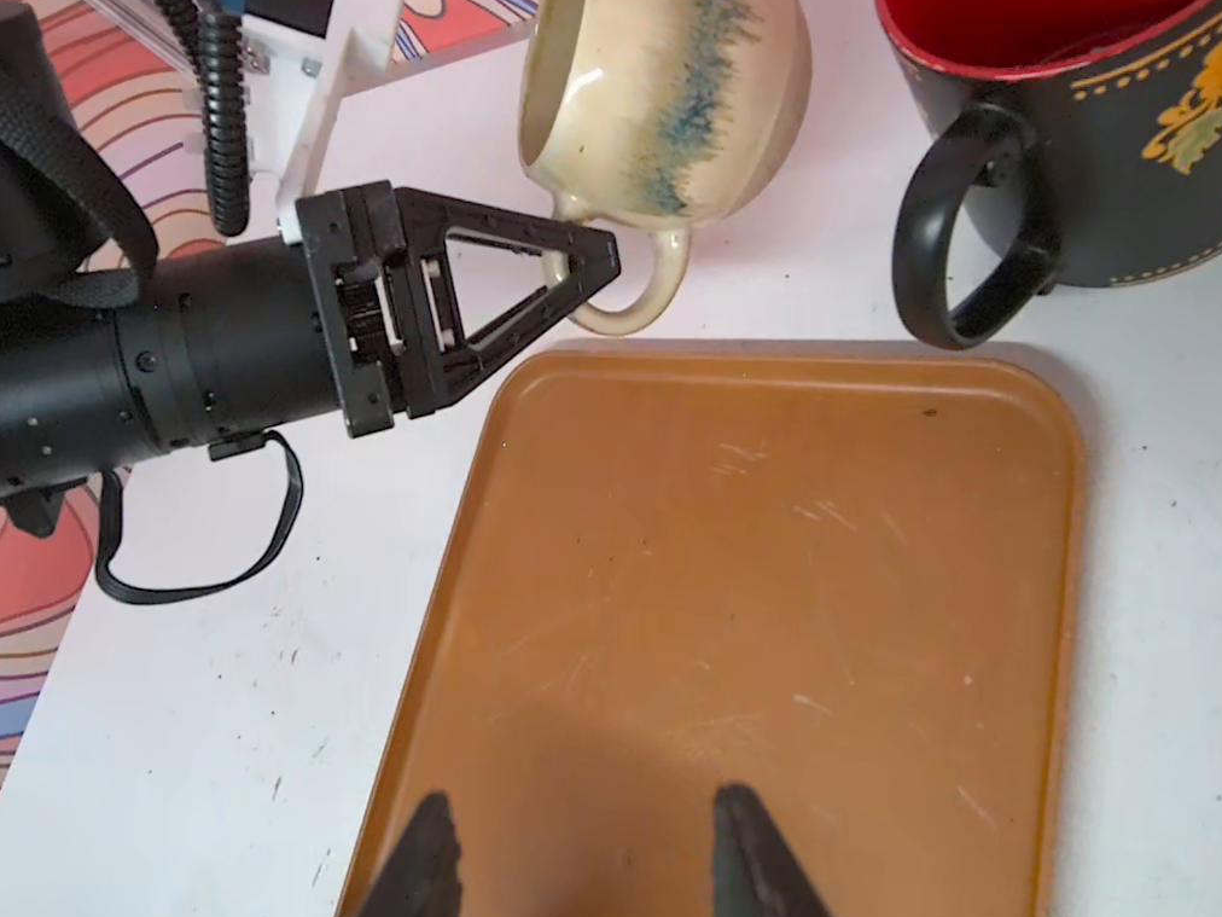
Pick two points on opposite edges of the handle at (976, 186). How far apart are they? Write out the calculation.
Actual size ≈ 7.2 cm
Endpoints: (976, 102), (976, 343)
Size in pixels = 343 − 102 = 241 px
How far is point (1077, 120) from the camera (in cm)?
21.0
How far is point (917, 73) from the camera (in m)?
0.232
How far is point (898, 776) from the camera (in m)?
0.260
